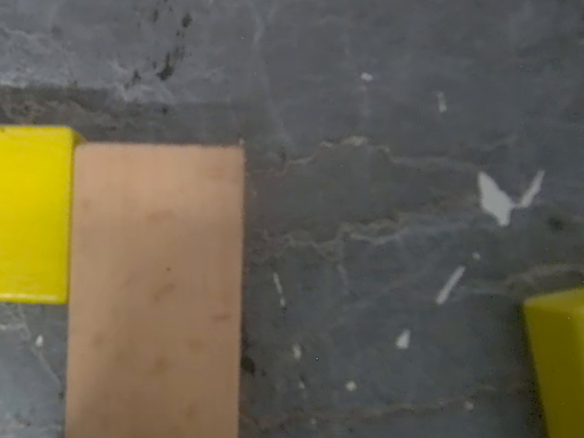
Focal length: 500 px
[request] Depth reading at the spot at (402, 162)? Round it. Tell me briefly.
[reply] 10 centimeters, roughly.
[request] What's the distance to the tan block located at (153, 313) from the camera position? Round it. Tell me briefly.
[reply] The tan block located at (153, 313) sits about 8 centimeters away.
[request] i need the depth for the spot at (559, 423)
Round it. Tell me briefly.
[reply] The camera is 10 centimeters from the spot at (559, 423).
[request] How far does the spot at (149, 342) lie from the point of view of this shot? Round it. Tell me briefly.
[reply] It's about 8 centimeters away.
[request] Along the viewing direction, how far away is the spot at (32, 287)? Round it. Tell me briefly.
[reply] Maybe 8 centimeters.
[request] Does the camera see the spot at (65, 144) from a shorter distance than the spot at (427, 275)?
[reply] Yes.
